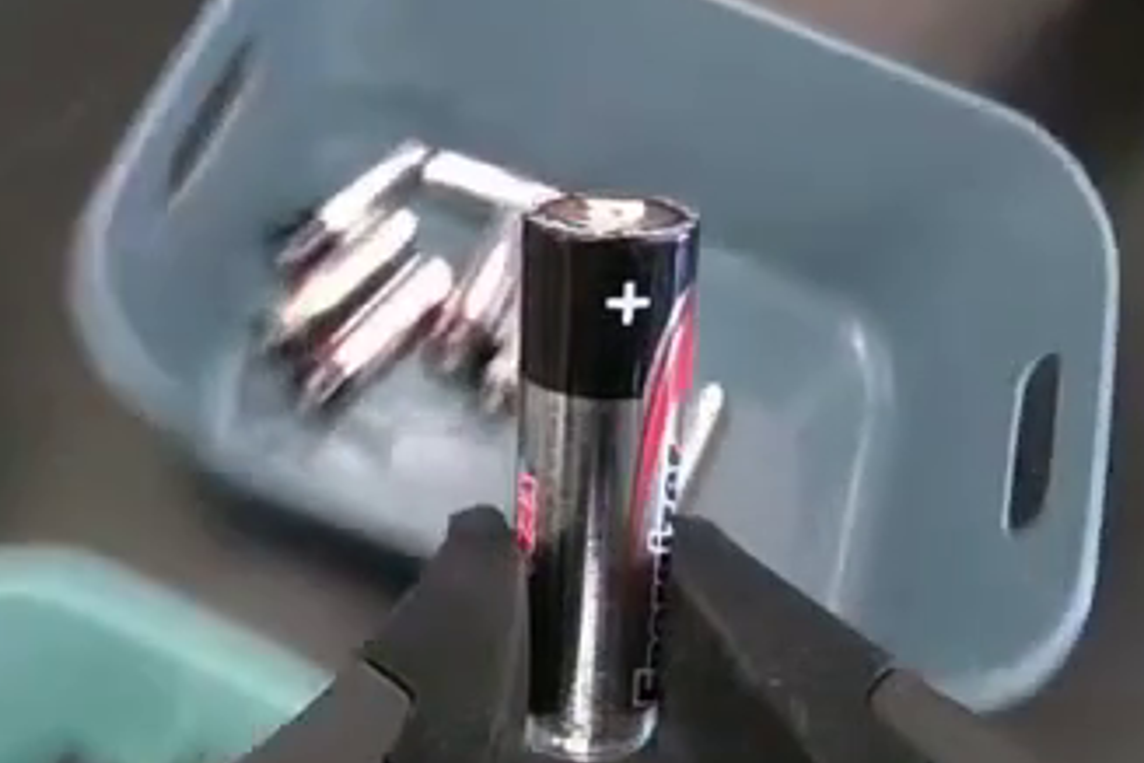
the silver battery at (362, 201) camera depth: 30.1 centimetres
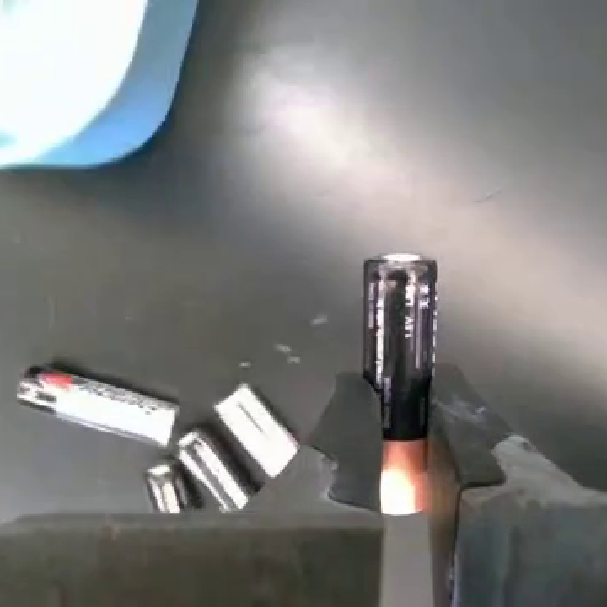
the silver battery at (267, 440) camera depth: 17.4 centimetres
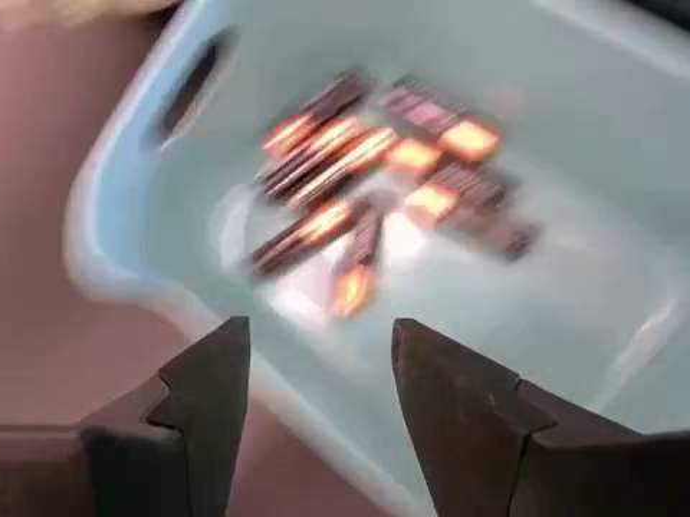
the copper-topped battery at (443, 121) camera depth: 19.5 centimetres
